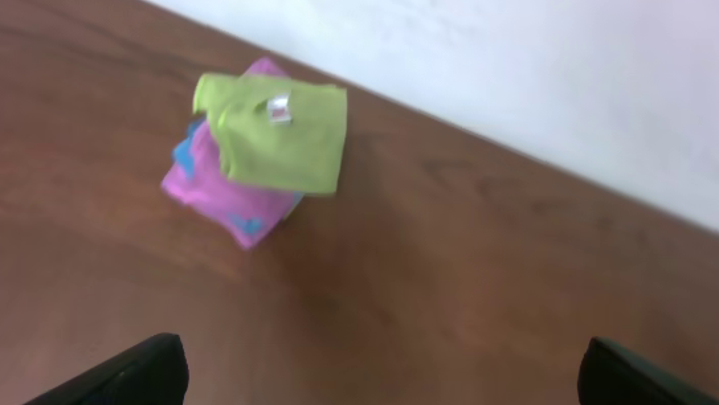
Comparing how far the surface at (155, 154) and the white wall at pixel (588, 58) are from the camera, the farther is the white wall at pixel (588, 58).
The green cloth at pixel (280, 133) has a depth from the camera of eighteen inches.
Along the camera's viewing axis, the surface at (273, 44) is twenty-six inches out.
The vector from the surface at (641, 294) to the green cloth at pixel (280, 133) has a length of twenty-five inches.
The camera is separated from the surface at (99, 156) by twenty inches.
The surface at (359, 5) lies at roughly twenty-four inches from the camera.
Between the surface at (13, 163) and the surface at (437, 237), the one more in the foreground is the surface at (13, 163).
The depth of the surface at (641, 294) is twenty-seven inches.
